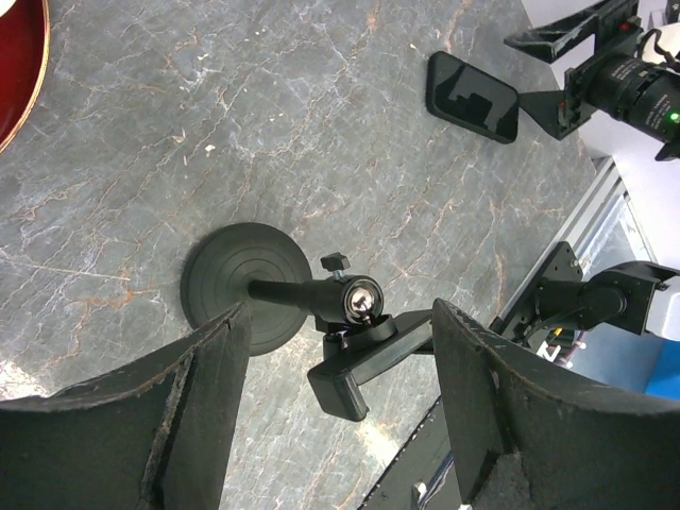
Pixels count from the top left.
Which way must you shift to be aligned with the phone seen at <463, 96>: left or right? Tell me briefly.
Looks like right.
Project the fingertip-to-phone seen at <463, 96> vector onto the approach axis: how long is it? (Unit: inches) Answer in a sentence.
The phone seen at <463, 96> is 15.1 inches ahead.
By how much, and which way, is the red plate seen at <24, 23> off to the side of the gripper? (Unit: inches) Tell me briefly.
Approximately 8.1 inches to the left.
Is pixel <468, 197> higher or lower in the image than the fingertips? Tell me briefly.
Pixel <468, 197> is higher in the image.
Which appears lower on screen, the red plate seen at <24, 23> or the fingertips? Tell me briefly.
In the picture, the fingertips appear lower than the red plate seen at <24, 23>.
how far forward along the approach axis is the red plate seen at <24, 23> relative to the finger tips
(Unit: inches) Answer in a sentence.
It's 8.2 inches.
